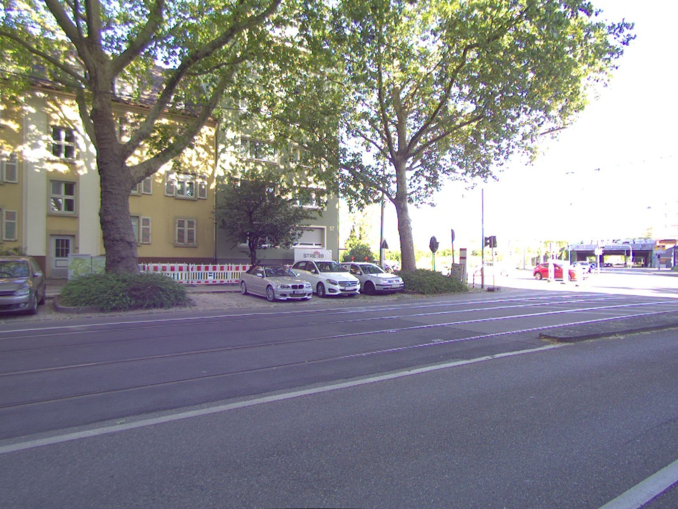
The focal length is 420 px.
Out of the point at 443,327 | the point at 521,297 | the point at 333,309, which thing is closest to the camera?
the point at 443,327

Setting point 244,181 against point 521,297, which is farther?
point 244,181

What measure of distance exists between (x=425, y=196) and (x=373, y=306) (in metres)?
15.4

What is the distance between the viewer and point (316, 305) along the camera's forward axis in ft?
43.4

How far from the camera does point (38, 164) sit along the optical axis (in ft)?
71.6

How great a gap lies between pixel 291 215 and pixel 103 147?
14213 millimetres

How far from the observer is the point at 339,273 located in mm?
17823

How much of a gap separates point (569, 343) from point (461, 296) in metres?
9.25

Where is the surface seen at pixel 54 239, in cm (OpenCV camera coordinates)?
(-1579, -80, 2239)

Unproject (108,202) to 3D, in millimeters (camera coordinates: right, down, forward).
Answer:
(-7714, -1673, 13607)

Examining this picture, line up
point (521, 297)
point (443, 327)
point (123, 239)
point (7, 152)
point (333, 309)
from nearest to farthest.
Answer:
point (443, 327)
point (333, 309)
point (123, 239)
point (521, 297)
point (7, 152)

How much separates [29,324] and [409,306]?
9.70 m

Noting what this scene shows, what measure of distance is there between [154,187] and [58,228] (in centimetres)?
569

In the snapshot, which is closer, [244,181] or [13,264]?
[13,264]

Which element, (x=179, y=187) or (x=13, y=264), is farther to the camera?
(x=179, y=187)

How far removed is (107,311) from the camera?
11.7 m

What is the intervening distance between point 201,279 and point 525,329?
1632 cm

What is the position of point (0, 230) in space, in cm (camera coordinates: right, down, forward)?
(-1766, -121, 2096)

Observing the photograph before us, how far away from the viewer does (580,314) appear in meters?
11.3

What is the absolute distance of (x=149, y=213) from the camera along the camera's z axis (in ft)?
83.1

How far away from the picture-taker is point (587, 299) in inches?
612

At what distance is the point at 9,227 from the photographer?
21.2m

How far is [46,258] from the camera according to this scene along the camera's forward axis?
22.1m
